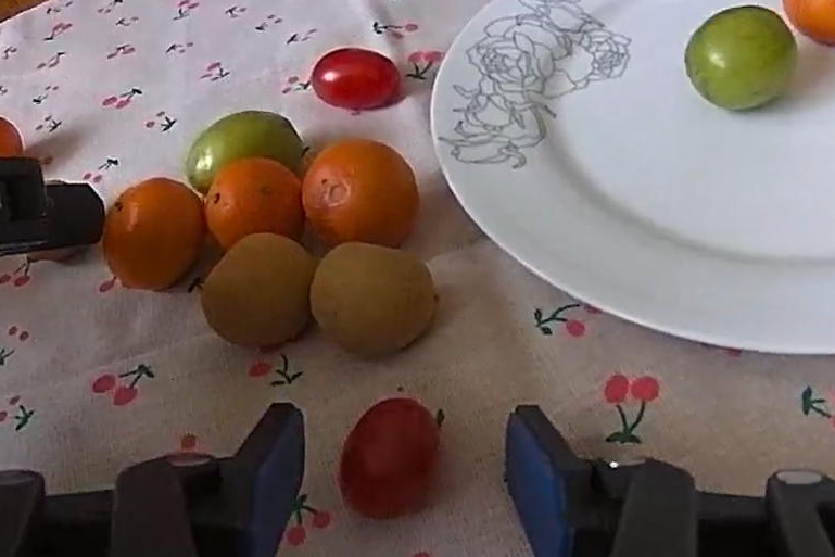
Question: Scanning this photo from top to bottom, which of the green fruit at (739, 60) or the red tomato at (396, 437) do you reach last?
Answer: the red tomato

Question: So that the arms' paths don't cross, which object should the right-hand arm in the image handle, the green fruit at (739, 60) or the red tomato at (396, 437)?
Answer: the green fruit

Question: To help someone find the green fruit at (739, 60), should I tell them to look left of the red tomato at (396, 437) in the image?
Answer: no

